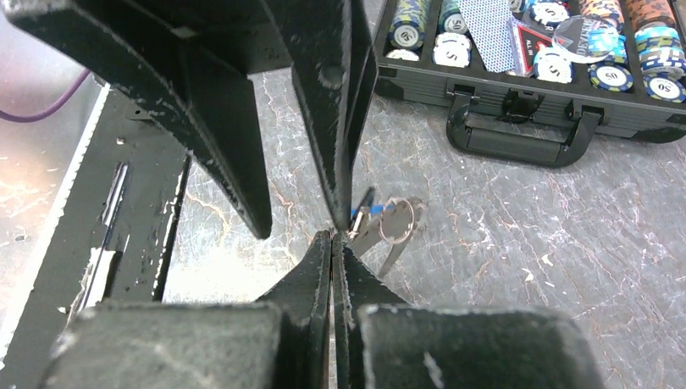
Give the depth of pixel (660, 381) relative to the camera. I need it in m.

Roughly 0.29 m

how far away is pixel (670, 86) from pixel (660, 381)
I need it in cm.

Roughly 28 cm

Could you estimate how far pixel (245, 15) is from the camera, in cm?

Roughly 12 cm

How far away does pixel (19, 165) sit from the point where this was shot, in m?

Roughly 0.39 m

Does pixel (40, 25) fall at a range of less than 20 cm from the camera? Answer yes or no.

Yes

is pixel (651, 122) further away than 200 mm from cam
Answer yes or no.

Yes

